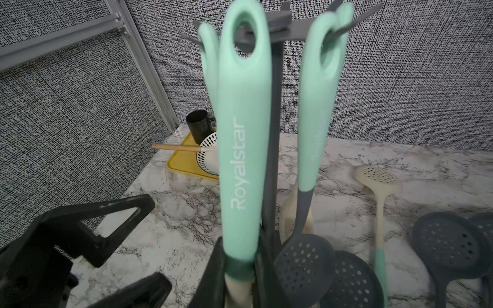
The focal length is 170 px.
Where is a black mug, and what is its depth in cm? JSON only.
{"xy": [197, 119], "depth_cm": 66.7}
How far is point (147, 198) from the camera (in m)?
0.180
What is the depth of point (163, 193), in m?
0.550
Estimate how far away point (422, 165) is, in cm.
47.8
